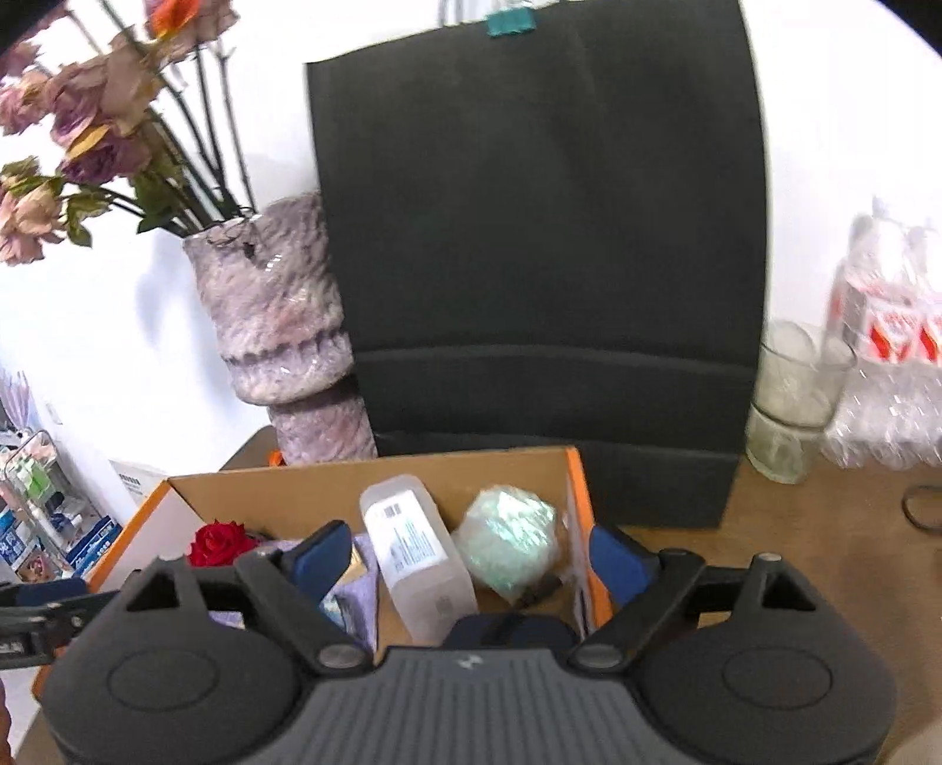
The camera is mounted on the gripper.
The breadth of the white plastic bottle at pixel (427, 577) is about 4.0cm.
The red fabric flower at pixel (221, 543) and the black paper bag at pixel (544, 205) sit about 28.5cm from each other.
